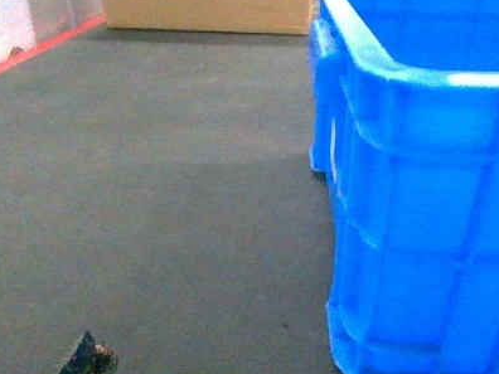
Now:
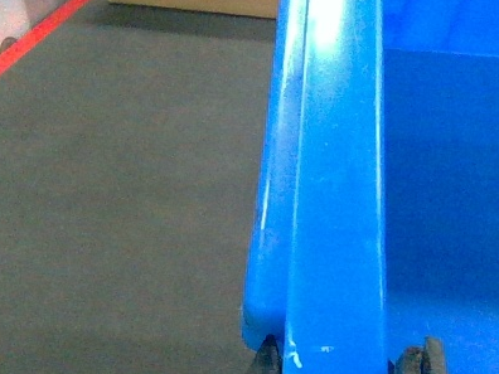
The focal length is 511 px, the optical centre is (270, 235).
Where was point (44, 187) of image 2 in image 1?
[67, 121]
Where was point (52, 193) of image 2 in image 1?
[75, 123]
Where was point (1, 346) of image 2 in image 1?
[43, 200]
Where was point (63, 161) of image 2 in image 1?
[82, 108]
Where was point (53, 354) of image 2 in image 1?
[94, 202]
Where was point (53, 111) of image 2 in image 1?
[67, 83]
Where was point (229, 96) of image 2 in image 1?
[229, 73]
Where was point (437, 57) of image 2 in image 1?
out of view
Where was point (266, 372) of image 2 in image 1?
on the gripper
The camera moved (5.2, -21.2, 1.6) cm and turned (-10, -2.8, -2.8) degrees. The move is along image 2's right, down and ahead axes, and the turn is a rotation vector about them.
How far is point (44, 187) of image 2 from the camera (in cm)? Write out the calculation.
In image 1: (67, 121)
Lens distortion: small
With the camera's turn undone = (67, 121) rotated by (10, 2.8, 2.8) degrees = (93, 16)
Disparity in y = 16 - 187 = -171 px
Pixels from centre = 16 - 235 = -219 px
Depth = (focal length × move down - pixels from centre × move ahead) / disparity = (511 × (-21.2) - (-219) × 1.6) / (-171) = (-10833.2 - (-350.4)) / (-171) = -10482.8 / (-171) = 61.3 cm
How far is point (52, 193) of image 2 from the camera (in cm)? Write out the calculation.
In image 1: (75, 123)
Lens distortion: small
With the camera's turn undone = (75, 123) rotated by (10, 2.8, 2.8) degrees = (101, 18)
Disparity in y = 18 - 193 = -175 px
Pixels from centre = 18 - 235 = -217 px
Depth = (focal length × move down - pixels from centre × move ahead) / disparity = (511 × (-21.2) - (-217) × 1.6) / (-175) = (-10833.2 - (-347.2)) / (-175) = -10486 / (-175) = 59.9 cm
